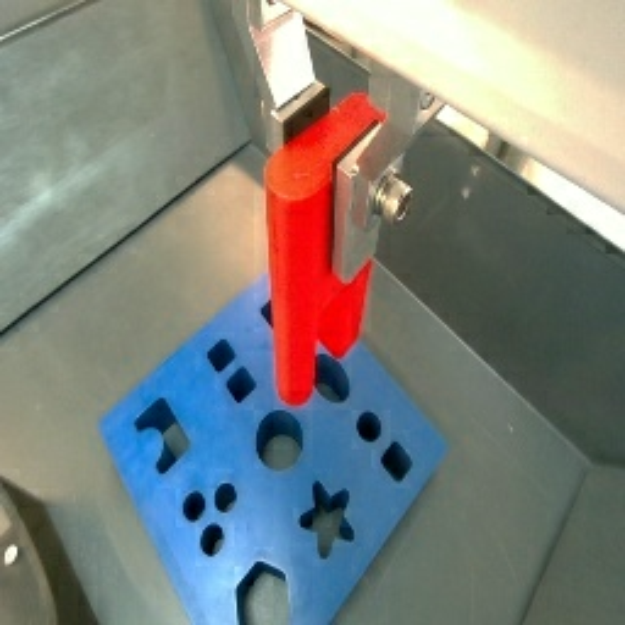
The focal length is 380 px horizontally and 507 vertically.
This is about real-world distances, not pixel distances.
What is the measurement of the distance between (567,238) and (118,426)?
42.6 cm

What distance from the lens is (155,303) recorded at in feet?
1.525

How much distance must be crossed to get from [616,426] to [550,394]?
5.6 cm

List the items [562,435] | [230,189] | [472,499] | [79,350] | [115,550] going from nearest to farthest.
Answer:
[115,550] < [472,499] < [562,435] < [79,350] < [230,189]

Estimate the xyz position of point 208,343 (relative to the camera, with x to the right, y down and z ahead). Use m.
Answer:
(-0.098, 0.023, 0.386)

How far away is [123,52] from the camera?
460 millimetres

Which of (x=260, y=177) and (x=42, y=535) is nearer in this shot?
(x=42, y=535)

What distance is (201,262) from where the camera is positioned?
493mm

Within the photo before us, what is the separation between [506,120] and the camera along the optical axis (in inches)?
2.69

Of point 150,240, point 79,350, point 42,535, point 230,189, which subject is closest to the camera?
point 42,535

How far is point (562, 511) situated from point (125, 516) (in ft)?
1.395

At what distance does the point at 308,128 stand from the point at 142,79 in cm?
44.6

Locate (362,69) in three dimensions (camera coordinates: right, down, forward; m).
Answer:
(0.062, -0.197, 0.410)

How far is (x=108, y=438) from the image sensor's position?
34.2 centimetres

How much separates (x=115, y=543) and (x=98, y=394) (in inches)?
4.84

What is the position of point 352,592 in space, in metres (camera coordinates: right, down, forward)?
(0.042, 0.188, 0.338)

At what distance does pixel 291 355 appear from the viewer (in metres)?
0.164

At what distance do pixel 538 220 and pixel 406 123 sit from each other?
31.4cm

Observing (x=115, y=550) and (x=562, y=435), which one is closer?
(x=115, y=550)

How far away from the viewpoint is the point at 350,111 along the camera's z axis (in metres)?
0.136

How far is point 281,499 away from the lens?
32.4 centimetres

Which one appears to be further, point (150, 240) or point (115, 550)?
point (150, 240)

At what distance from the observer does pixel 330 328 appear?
0.188m
